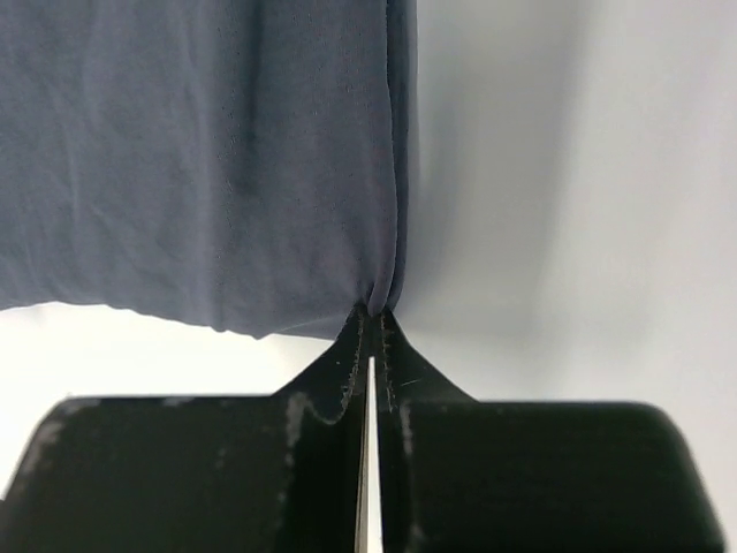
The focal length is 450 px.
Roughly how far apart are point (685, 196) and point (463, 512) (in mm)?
107

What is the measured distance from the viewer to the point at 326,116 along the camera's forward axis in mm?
143

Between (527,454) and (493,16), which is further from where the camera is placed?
(493,16)

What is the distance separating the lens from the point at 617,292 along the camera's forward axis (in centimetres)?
12.0

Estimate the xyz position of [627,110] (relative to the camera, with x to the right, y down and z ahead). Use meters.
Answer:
(0.057, -0.038, 0.100)

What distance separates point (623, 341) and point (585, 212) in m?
0.041

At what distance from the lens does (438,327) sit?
14.6 cm

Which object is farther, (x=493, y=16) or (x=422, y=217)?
(x=422, y=217)

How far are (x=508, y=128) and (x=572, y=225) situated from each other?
3.0 cm

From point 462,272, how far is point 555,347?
36 millimetres

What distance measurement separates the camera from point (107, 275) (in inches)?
7.52

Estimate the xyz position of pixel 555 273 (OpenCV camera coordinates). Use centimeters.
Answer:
(5.0, -0.2, 12.4)

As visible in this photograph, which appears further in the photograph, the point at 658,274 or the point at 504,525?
the point at 658,274

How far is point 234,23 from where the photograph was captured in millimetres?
135

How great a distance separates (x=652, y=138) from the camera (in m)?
0.101

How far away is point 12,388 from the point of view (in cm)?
28.1

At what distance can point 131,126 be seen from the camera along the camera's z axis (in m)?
0.171

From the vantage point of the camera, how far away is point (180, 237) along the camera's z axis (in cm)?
18.8

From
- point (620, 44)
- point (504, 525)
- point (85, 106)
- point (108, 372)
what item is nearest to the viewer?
point (504, 525)

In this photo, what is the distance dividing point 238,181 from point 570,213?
0.112 m

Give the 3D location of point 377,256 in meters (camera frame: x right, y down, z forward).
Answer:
(0.001, -0.008, 0.155)

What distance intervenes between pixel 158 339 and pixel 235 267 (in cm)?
5.9

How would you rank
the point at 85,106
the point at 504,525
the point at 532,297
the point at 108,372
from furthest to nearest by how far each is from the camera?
the point at 108,372
the point at 85,106
the point at 532,297
the point at 504,525
